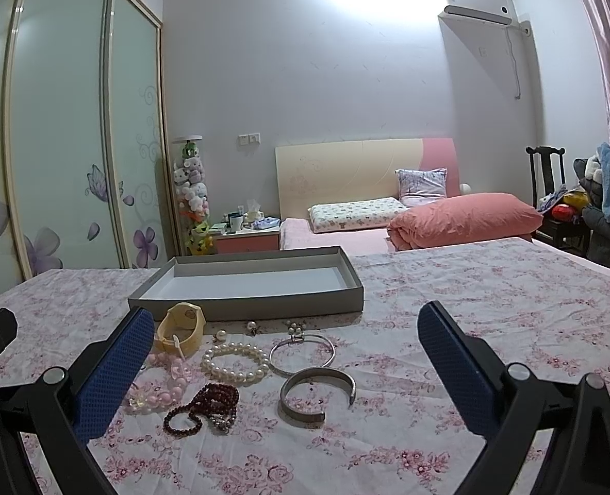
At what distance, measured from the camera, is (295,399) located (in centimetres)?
25.9

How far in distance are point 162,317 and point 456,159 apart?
8.392 ft

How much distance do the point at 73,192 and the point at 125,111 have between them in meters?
0.743

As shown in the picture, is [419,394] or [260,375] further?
[260,375]

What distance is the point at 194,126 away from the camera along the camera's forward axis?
227.3cm

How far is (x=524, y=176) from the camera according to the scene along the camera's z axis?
98.07 inches

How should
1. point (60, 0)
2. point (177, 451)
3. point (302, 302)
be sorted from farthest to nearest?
point (60, 0) → point (302, 302) → point (177, 451)

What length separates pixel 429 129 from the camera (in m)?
2.362

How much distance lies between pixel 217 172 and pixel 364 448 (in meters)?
2.409

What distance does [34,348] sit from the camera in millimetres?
297

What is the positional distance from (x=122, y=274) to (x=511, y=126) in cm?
317.1

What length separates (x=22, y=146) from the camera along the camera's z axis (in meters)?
0.804

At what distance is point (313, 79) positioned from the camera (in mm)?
2233

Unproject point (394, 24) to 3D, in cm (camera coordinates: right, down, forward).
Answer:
(79.6, -185.1, 212.6)

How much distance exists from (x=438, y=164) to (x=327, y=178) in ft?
3.027

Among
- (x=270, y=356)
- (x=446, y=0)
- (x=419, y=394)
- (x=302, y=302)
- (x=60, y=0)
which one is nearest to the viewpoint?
(x=419, y=394)

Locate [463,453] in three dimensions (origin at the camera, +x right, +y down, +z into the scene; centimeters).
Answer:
(11.4, 15.0, 17.1)

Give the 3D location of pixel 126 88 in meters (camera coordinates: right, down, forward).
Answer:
(-1.140, -0.993, 1.611)

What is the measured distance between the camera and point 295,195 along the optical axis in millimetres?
2375

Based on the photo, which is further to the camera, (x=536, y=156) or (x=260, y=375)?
(x=536, y=156)

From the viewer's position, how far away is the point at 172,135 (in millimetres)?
2277

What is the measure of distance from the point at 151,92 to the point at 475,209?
90.26 inches

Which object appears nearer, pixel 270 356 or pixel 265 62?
pixel 270 356
